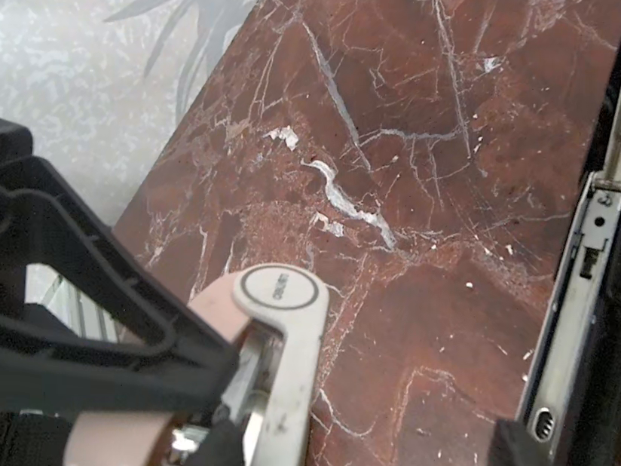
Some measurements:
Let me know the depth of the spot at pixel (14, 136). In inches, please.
~5.3 in
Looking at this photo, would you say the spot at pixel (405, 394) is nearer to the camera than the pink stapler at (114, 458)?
no
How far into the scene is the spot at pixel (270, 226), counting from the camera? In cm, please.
~39.2 cm
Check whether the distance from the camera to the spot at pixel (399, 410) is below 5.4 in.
no
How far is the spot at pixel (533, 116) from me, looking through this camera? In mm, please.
~250 mm
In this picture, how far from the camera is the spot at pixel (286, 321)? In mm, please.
~127 mm
